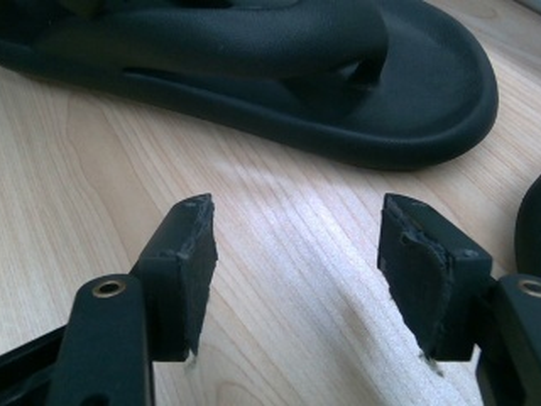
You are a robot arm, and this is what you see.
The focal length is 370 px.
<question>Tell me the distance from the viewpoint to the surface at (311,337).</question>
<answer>5.3 in</answer>
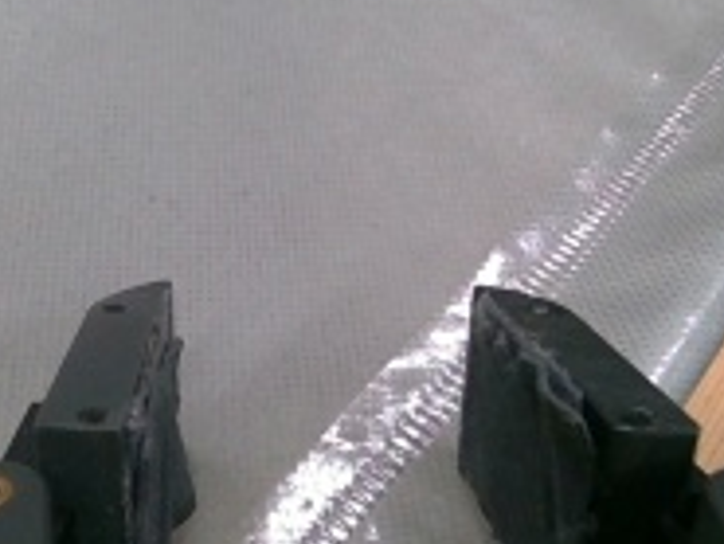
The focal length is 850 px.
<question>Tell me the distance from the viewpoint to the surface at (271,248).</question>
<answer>5.2 in</answer>
